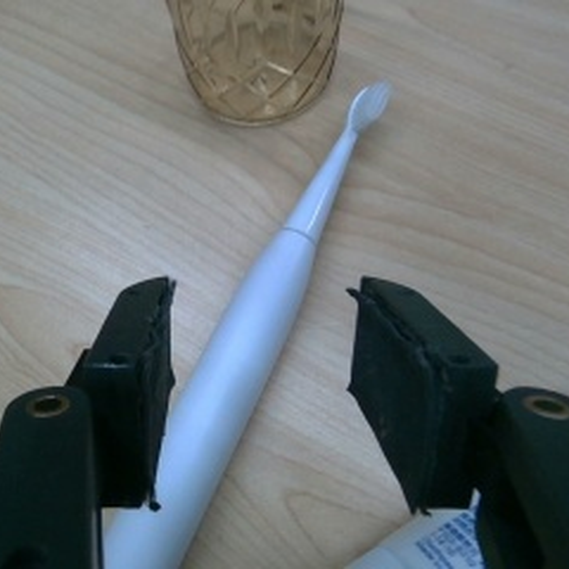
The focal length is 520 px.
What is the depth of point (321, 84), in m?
0.233
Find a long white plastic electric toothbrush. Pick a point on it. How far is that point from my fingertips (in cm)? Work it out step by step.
Where the fingertips would meet: pixel (260, 314), depth ≈ 11.2 cm
Long white plastic electric toothbrush: pixel (252, 344), depth ≈ 17.9 cm
Ahead = object depth − fingertip depth = 17.9 − 11.2 = 6.7 cm
Right of the fingertips ≈ 0.3 cm
Down from the fingertips ≈ 1.5 cm
Straight-line distance = √(ahead² + right² + down²) = √(6.7² + 0.3² + 1.5²) = 6.9 cm
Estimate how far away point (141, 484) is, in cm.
7.5
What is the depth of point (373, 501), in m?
0.170
